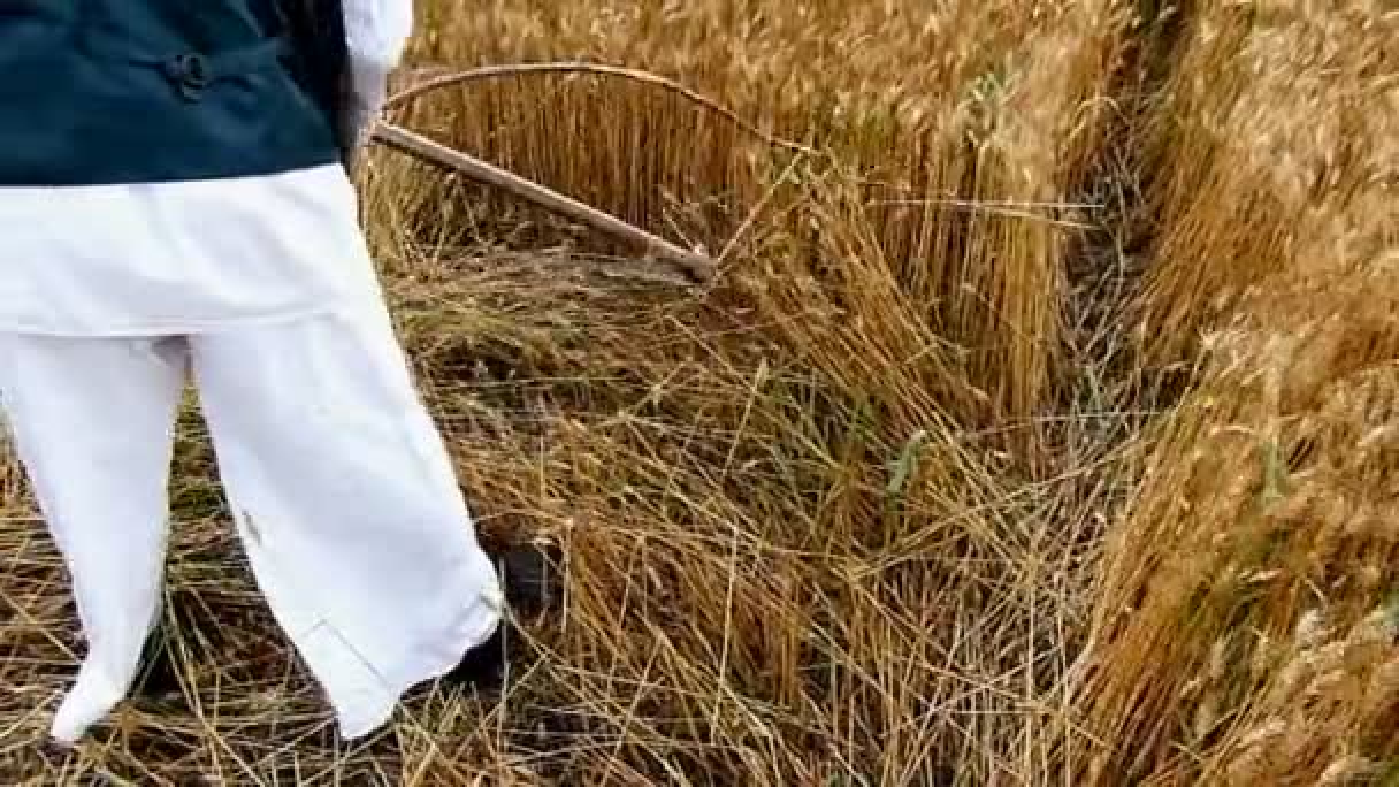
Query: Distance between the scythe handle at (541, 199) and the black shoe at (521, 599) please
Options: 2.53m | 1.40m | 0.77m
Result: 0.77m
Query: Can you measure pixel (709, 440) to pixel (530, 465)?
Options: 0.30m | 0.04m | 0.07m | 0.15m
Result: 0.30m
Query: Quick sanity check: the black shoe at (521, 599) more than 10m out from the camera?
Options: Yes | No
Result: No
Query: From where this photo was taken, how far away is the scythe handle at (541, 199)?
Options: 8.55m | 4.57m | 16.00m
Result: 4.57m
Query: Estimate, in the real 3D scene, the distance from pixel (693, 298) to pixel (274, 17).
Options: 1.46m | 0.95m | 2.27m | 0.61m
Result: 1.46m
